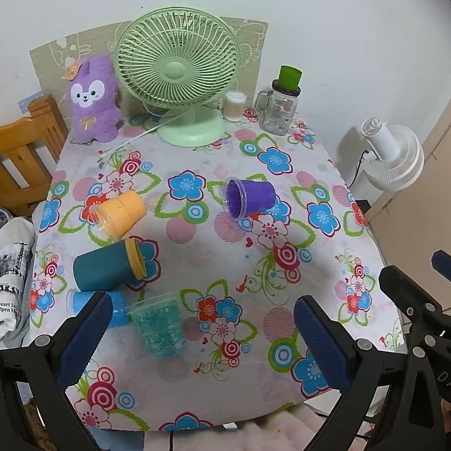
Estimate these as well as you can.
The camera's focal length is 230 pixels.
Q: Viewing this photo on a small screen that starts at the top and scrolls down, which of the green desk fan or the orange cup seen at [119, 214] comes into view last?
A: the orange cup
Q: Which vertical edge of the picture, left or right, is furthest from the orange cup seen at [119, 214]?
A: right
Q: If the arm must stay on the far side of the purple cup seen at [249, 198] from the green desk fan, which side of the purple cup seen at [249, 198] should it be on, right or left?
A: right
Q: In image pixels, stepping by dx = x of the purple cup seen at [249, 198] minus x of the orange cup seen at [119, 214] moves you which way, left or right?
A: right
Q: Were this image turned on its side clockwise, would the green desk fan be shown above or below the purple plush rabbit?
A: below
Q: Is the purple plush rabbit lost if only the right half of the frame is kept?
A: yes
